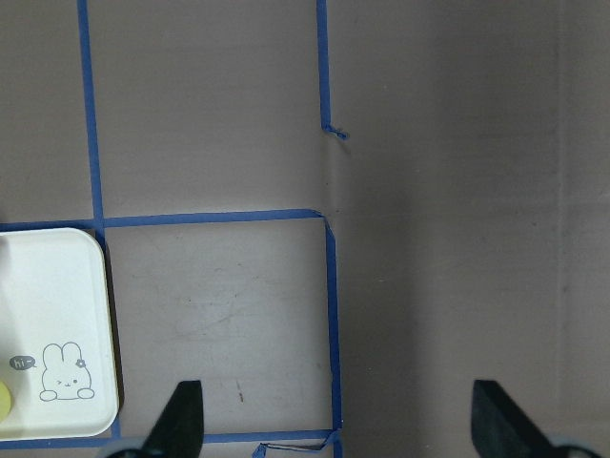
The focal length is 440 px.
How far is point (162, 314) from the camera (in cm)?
46.8
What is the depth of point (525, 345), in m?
0.469
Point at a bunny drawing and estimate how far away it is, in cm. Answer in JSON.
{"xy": [67, 377], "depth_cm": 47.2}
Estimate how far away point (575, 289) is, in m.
0.464
